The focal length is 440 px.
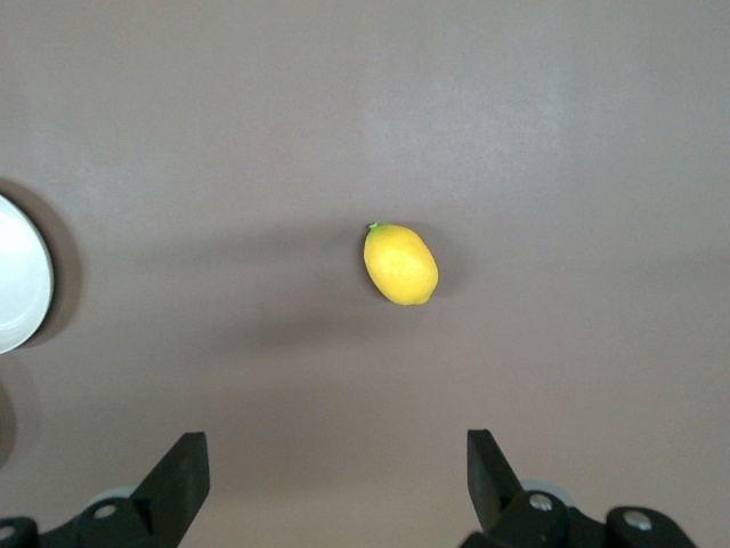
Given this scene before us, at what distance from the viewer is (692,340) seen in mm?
460

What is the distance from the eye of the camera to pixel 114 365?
503 mm

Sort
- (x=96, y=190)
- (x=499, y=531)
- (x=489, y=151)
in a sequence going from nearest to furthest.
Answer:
(x=499, y=531), (x=489, y=151), (x=96, y=190)

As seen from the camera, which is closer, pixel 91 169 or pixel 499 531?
pixel 499 531

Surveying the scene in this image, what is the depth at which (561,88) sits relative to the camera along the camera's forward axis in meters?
0.42

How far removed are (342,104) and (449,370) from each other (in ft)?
0.98

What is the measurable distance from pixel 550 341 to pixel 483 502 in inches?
14.86

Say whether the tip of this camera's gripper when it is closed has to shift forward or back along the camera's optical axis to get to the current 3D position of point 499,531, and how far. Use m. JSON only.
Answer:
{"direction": "back", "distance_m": 0.073}

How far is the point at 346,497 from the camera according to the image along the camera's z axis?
20.46 inches

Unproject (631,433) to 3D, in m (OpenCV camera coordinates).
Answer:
(0.292, 0.174, 0.485)

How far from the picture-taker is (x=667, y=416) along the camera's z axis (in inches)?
18.83

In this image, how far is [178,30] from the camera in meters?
0.43

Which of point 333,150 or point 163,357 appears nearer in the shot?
point 333,150

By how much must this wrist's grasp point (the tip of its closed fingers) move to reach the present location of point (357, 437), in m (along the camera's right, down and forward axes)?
(-0.001, 0.126, 0.340)

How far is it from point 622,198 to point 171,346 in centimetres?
50.2

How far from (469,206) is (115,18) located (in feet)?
1.29

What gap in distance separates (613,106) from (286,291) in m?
0.37

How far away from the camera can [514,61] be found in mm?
415

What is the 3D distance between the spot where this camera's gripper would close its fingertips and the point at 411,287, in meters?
0.27

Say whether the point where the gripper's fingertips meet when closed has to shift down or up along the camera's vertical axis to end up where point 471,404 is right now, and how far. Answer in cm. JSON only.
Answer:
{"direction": "down", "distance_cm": 8.3}

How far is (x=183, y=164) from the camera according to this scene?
0.45 m

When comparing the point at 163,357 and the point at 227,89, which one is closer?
the point at 227,89

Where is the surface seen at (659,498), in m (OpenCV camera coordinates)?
(0.333, 0.254, 0.499)

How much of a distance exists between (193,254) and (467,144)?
306 mm

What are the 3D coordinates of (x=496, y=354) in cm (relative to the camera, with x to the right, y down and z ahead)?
(13.9, 8.5, 47.6)

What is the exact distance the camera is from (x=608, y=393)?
1.565 feet

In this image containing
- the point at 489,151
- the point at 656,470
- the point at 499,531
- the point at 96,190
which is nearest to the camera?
the point at 499,531
